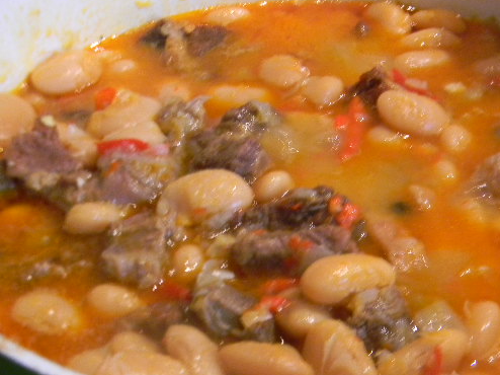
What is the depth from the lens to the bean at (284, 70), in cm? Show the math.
Edge pixels: (258, 71), (309, 71)
Physical span across the line of sight ≈ 1.9 cm
Span in the image = 309 - 258 = 51 px
Focal length ≈ 1050 px
Distance = focal length × physical span / span in the image = 1050 × 1.9 / 51 = 39.1 cm
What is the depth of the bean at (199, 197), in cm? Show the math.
Edge pixels: (167, 186), (251, 203)
Physical span across the line of sight ≈ 2.4 cm
Span in the image = √((251 - 167)² + (203 - 186)²) = 86 px
Distance = focal length × physical span / span in the image = 1050 × 2.4 / 86 = 29.3 cm
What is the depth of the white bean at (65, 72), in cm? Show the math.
Edge pixels: (29, 81), (102, 64)
Physical span across the line of sight ≈ 2.9 cm
Span in the image = √((102 - 29)² + (81 - 64)²) = 75 px
Distance = focal length × physical span / span in the image = 1050 × 2.9 / 75 = 40.6 cm
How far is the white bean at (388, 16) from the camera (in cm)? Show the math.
Edge pixels: (372, 3), (408, 32)
Physical span across the line of sight ≈ 1.8 cm
Span in the image = √((408 - 372)² + (32 - 3)²) = 46 px
Distance = focal length × physical span / span in the image = 1050 × 1.8 / 46 = 41.1 cm
